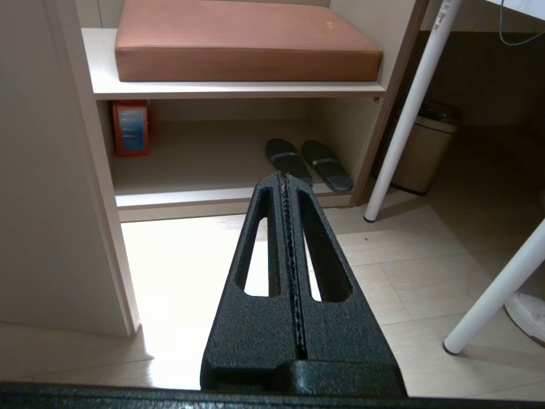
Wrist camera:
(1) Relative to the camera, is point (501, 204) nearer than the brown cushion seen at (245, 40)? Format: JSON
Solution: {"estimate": false}
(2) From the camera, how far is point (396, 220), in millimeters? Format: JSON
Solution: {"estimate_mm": 1270}
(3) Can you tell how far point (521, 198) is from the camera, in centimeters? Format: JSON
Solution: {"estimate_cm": 144.0}
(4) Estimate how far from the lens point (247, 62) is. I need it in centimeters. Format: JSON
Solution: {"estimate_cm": 93.5}
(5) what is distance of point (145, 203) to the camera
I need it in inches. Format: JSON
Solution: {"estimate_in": 43.9}
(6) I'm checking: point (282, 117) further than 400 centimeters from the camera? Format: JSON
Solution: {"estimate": false}
